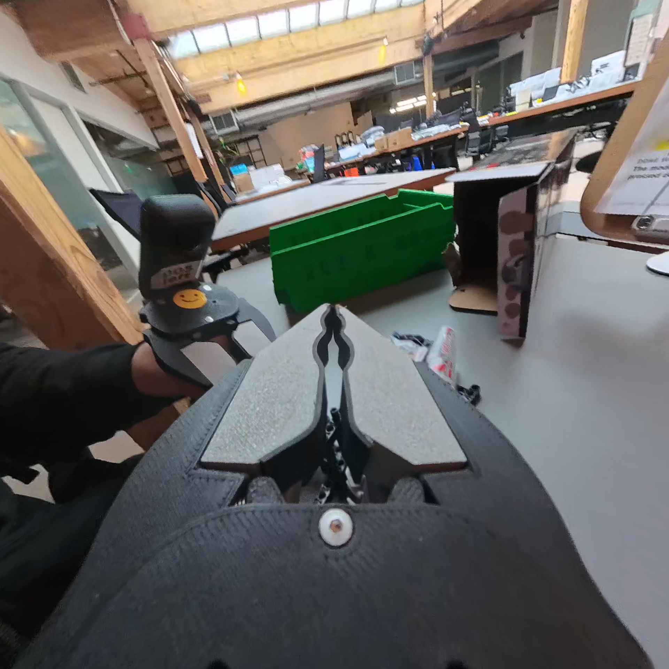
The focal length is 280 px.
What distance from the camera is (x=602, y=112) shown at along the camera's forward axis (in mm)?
1452

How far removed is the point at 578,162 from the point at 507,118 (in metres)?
0.52

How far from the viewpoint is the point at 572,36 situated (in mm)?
4275

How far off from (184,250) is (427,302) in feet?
0.96

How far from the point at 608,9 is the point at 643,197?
7182mm

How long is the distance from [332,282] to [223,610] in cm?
39.8

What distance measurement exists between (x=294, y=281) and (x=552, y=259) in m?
0.37

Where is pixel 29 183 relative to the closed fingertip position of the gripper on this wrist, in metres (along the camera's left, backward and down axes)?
(0.780, -0.565, -0.371)

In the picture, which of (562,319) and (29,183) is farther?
(29,183)

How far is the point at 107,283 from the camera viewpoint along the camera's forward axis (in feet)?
2.92

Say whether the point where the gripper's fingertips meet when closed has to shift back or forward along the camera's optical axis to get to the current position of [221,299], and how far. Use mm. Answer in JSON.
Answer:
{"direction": "forward", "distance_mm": 101}

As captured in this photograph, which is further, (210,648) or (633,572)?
(633,572)

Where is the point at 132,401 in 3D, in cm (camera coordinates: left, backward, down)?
(20.0, -27.9, 6.7)

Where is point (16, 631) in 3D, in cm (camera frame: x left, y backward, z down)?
(19.7, -17.4, 18.4)

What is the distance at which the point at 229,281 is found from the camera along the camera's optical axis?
68.1 centimetres

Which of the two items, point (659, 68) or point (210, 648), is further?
point (659, 68)

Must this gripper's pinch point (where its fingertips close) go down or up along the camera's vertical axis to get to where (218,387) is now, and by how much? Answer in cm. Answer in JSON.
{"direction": "down", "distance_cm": 3.0}

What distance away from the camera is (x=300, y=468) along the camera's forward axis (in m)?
0.07

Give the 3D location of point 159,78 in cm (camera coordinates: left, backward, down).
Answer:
(235.2, -377.8, -344.5)

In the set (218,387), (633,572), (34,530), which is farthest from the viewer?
(34,530)

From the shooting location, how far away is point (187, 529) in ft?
0.16

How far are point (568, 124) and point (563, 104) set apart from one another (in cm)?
16.1

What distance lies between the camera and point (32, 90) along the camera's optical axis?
321.3 cm

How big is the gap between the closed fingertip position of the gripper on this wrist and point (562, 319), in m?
0.27

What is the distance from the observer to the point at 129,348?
278mm

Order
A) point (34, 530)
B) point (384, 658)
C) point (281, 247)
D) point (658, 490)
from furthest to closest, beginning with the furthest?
point (281, 247) → point (34, 530) → point (658, 490) → point (384, 658)

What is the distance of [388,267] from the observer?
1.405ft
